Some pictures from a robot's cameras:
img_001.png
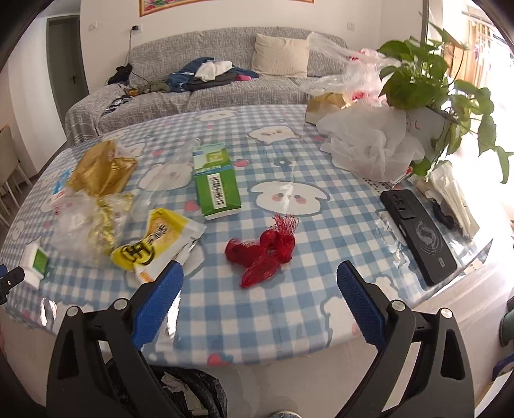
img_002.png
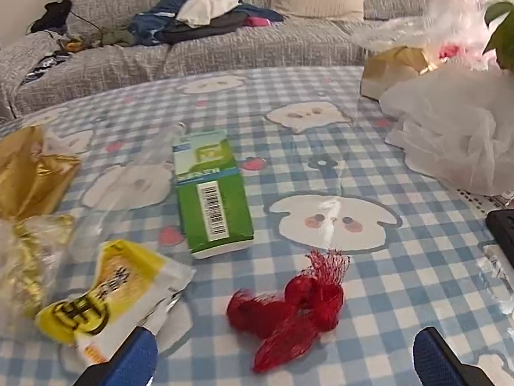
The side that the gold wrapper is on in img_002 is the left.
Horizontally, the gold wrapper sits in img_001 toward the left.
